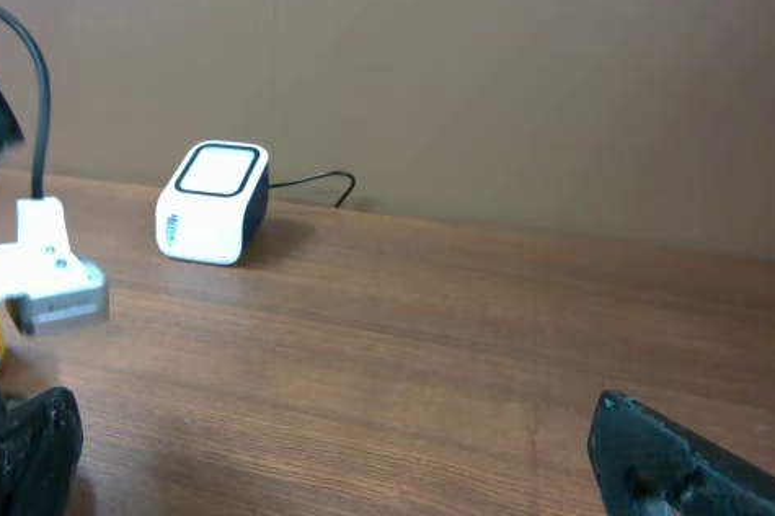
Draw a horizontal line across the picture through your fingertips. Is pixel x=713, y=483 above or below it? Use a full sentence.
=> Pixel x=713, y=483 appears below the fingertips in the picture.
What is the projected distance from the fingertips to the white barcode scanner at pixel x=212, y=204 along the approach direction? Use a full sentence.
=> The white barcode scanner at pixel x=212, y=204 lies ahead of the gripper tips, along the gripper axis, by 39.4 cm.
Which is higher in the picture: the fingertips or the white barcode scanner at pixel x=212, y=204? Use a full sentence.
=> In the picture, the white barcode scanner at pixel x=212, y=204 appears higher than the fingertips.
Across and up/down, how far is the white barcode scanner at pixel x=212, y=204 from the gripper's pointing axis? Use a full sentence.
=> To line the gripper up with the white barcode scanner at pixel x=212, y=204 in its own frame, it should move 12.1 cm left and 12.6 cm down.
